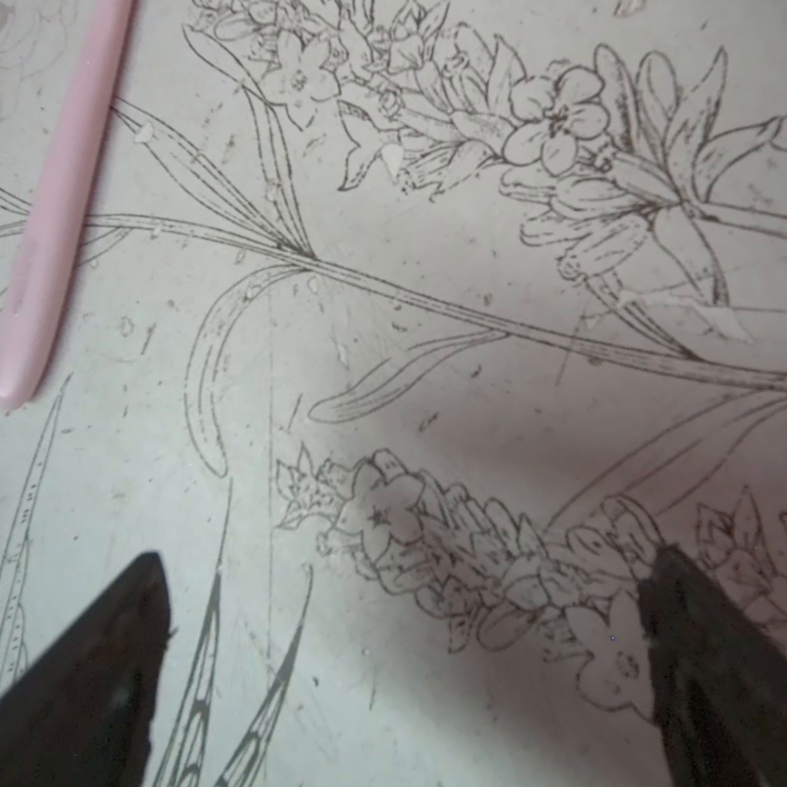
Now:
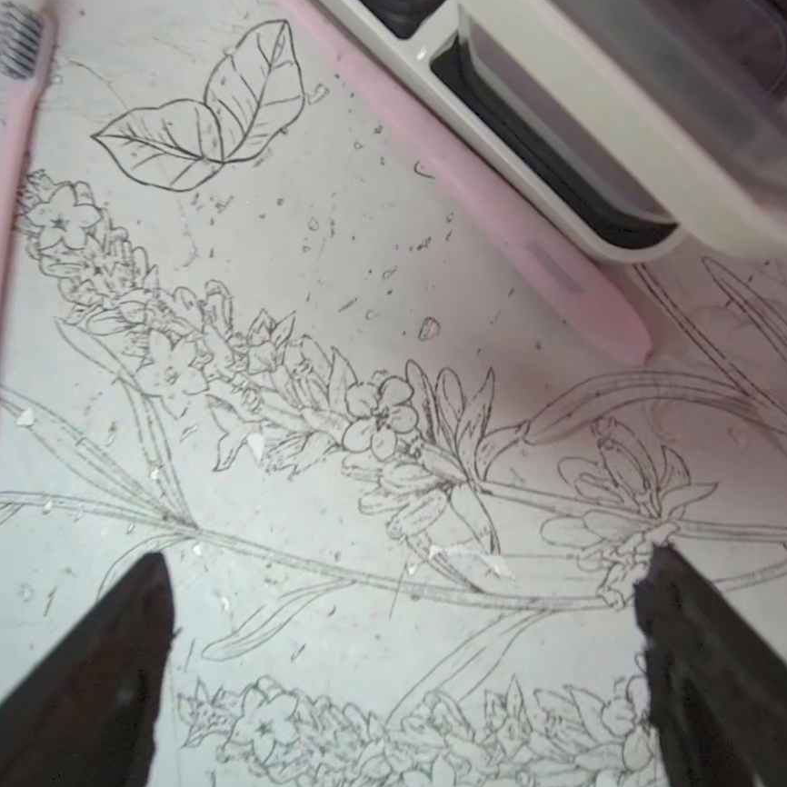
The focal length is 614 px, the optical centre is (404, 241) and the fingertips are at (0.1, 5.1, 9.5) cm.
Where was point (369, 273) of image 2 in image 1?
out of view
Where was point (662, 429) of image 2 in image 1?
out of view
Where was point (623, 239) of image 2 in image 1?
out of view
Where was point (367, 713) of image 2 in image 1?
[518, 515]
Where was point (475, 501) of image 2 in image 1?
[692, 230]
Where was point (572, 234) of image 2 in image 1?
out of view
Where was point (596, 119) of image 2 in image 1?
out of view
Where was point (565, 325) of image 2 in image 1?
out of view
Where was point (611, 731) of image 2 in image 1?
out of view
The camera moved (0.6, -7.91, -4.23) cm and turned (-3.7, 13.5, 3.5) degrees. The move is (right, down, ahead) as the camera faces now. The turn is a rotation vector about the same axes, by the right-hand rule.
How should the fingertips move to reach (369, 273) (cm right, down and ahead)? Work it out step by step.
Match in image 1: out of view, so can't triangulate
Depth ~ 17.5 cm
Right of the camera = (x - centre x) * depth / focal length = (369 - 404) * 17.5 / 614 = -1.0 cm
Down from the camera = (y - centre y) * depth / focal length = (273 - 241) * 17.5 / 614 = 0.9 cm
From the fingertips = (right, down, depth) - fingertips = (-1.0, 0.9, 17.5) - (0.1, 5.1, 9.5) = (-1.1, -4.2, 8.0) cm
Would closing now pinch that exact spot? no
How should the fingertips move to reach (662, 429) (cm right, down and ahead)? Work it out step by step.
Match in image 1: out of view, so can't triangulate
Depth ~ 16.6 cm
Right of the camera ~ 7.0 cm
Down from the camera ~ 4.7 cm
From the fingertips = (right, down, depth) - fingertips = (7.0, 4.7, 16.6) - (0.1, 5.1, 9.5) = (6.9, -0.4, 7.1) cm
Would closing now pinch that exact spot? no
